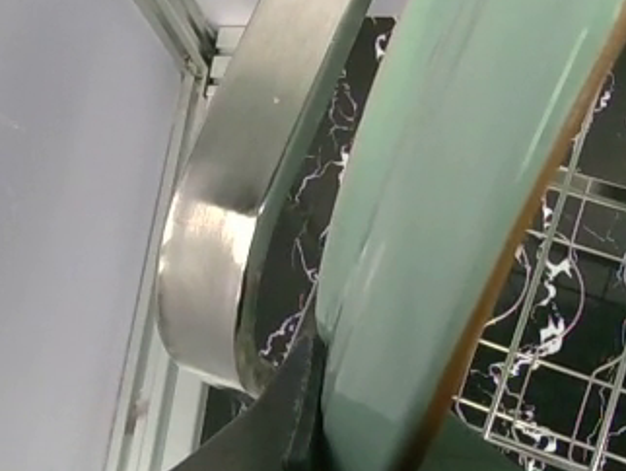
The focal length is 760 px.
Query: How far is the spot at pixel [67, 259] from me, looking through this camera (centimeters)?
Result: 54cm from the camera.
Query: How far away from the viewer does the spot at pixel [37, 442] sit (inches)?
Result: Maybe 20in.
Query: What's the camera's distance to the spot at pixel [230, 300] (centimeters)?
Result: That's 15cm.
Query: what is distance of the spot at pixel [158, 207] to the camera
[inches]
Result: The depth is 26in.
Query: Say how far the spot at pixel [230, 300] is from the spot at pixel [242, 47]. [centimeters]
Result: Roughly 5cm.
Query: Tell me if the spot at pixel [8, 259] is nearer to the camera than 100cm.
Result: yep
